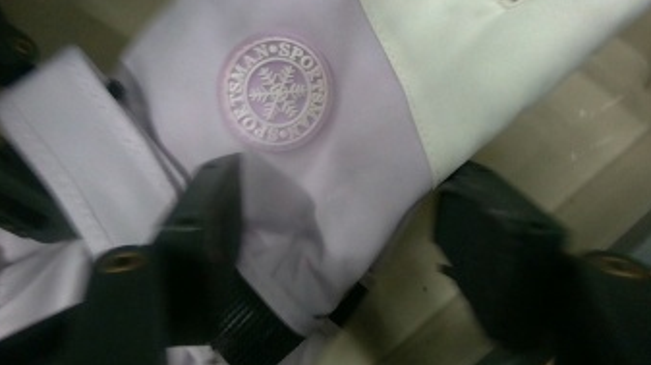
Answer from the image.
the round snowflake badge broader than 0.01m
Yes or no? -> Yes
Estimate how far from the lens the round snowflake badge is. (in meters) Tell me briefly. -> 0.09m or so.
